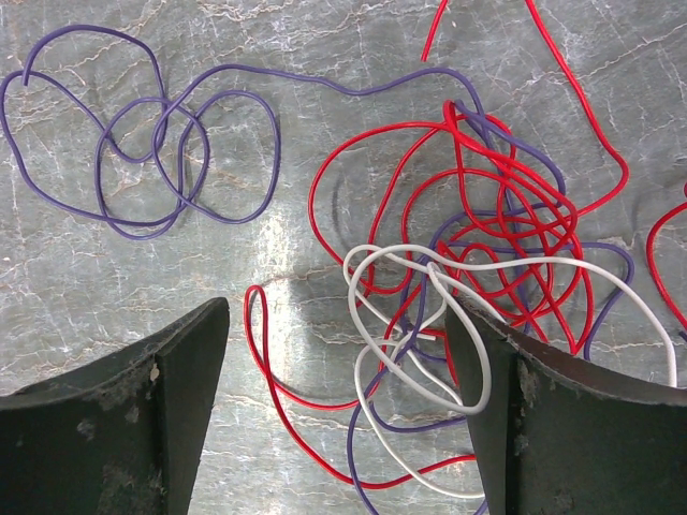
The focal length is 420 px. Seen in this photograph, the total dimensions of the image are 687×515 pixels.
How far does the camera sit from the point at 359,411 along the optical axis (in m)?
0.185

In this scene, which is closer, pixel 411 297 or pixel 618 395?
pixel 618 395

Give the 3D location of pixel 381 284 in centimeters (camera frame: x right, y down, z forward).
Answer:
(1.7, 1.1, 17.8)

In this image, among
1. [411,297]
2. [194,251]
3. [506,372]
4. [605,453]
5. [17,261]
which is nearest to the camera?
[605,453]

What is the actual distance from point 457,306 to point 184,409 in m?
0.086

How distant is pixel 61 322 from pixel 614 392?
0.238m

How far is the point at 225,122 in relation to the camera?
18.6 cm

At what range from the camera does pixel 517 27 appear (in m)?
0.159

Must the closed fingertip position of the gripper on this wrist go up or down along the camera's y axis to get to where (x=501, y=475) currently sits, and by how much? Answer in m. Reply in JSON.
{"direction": "down", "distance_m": 0.035}

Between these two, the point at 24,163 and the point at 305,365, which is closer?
the point at 305,365

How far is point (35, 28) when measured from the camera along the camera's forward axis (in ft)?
0.660

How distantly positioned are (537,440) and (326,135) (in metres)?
0.137

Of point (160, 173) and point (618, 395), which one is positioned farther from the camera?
point (160, 173)

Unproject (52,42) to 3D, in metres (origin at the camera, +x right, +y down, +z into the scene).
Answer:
(-0.139, -0.104, 0.200)

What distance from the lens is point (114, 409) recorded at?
7.5 cm

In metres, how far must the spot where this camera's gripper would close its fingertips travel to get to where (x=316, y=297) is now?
0.036

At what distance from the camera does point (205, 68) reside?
0.186m

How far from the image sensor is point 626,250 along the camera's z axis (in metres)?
0.158

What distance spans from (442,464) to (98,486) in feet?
0.481

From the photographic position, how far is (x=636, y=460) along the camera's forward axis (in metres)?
0.057

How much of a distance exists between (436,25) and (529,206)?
8.0cm

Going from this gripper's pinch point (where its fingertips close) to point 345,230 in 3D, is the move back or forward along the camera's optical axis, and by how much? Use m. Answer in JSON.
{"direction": "forward", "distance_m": 0.030}

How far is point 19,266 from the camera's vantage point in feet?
0.706

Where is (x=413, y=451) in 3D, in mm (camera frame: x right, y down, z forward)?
(31, 84, 181)

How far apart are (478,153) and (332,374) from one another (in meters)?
0.112

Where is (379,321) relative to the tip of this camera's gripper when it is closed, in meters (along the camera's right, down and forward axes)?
(0.018, 0.009, 0.031)

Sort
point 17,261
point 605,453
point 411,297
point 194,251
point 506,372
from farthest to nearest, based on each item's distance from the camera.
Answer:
1. point 17,261
2. point 194,251
3. point 411,297
4. point 506,372
5. point 605,453
